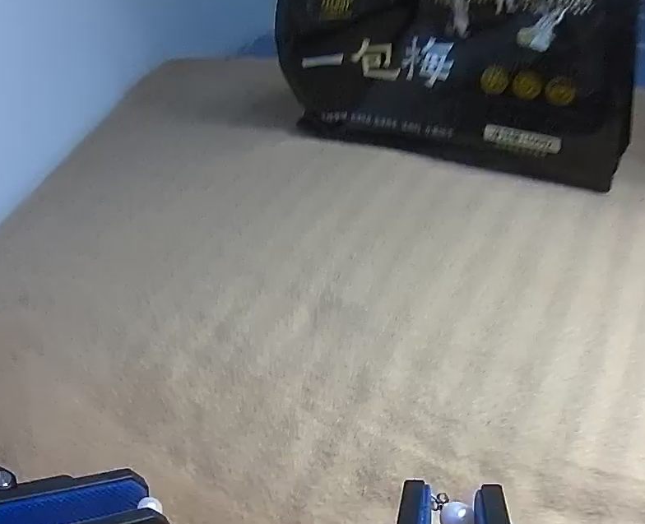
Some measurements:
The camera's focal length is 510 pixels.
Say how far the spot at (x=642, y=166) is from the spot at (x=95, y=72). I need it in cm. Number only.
55
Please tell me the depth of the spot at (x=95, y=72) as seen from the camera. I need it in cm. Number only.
52
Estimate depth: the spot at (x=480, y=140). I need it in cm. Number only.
30
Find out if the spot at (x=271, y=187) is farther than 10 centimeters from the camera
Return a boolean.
true
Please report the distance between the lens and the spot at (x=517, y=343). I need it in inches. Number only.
8
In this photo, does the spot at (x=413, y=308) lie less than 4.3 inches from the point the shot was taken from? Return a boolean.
false
